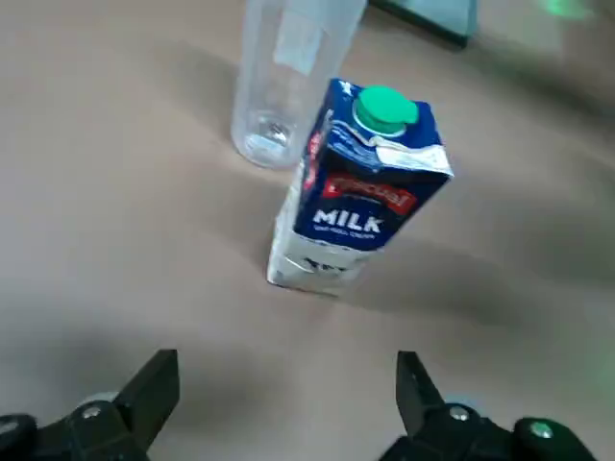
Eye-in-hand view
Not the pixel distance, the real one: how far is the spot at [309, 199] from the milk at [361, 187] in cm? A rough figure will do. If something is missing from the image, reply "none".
3 centimetres.

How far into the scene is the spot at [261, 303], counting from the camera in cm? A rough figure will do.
35 centimetres.

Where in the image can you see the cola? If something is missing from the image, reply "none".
none

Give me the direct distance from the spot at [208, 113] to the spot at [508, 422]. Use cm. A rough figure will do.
45 centimetres.

